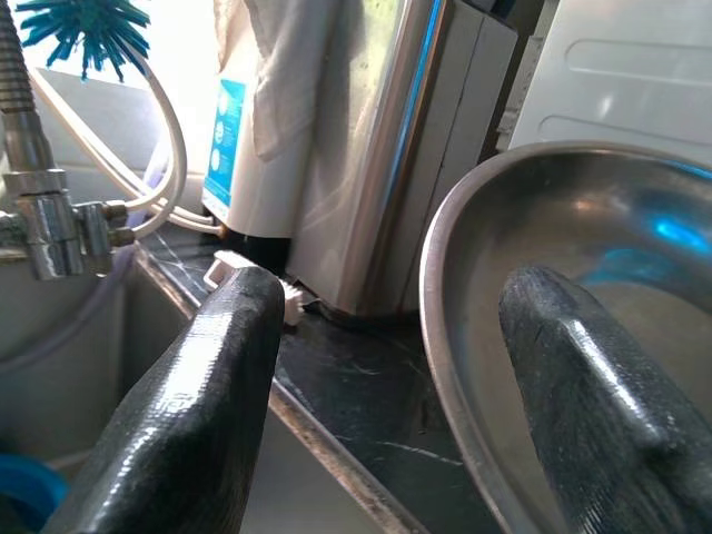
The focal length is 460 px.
Quick one: depth of the spot at [439, 466], in centimetres?
Answer:
Estimated at 21 cm.
Quick one: depth of the spot at [336, 498], in centimetres?
Answer:
Estimated at 21 cm.
Quick one: depth of the spot at [620, 285], in centimetres?
Answer:
Estimated at 19 cm.
Quick one: depth of the spot at [333, 206], in centimetres?
Answer:
Estimated at 32 cm.
Quick one: depth of the spot at [579, 96], in centimetres?
Answer:
Estimated at 49 cm.
